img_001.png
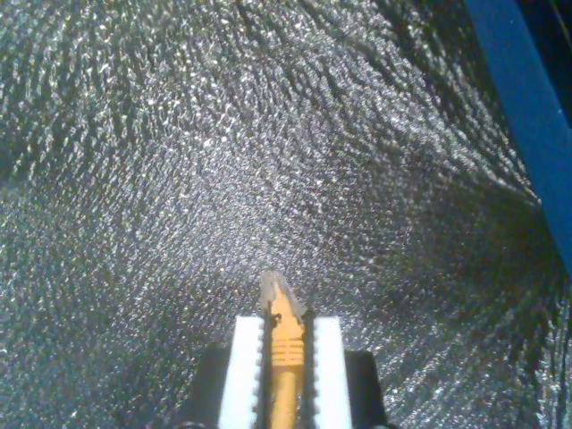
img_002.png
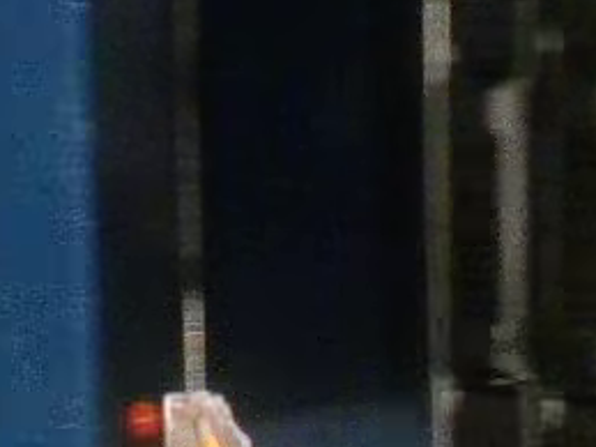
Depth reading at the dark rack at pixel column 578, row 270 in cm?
Roughly 32.0cm.

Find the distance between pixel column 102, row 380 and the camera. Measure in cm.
Roughly 42.4cm.

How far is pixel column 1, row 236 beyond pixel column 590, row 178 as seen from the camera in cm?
Roughly 8.1cm.

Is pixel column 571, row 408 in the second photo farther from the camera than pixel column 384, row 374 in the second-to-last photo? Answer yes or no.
No.

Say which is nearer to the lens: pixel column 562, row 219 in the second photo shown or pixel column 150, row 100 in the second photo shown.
Pixel column 562, row 219 in the second photo shown.

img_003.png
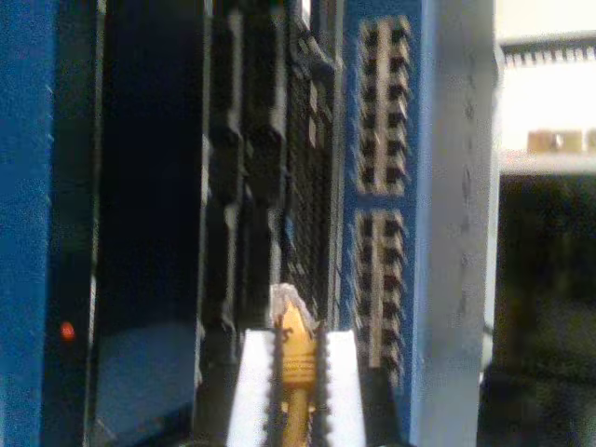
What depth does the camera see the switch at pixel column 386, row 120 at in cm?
Roughly 30.7cm.

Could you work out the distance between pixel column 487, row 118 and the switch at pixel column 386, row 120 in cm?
Roughly 19.7cm.

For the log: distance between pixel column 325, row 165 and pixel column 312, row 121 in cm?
Roughly 2.6cm.

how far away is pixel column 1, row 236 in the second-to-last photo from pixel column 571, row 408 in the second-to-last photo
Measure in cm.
Roughly 17.0cm.

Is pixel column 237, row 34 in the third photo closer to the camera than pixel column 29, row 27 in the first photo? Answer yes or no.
Yes.

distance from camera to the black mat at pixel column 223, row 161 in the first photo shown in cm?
Roughly 42.5cm.

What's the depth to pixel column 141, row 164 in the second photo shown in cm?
Roughly 43.0cm.

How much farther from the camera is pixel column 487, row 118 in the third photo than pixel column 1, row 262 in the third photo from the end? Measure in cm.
7.6cm.

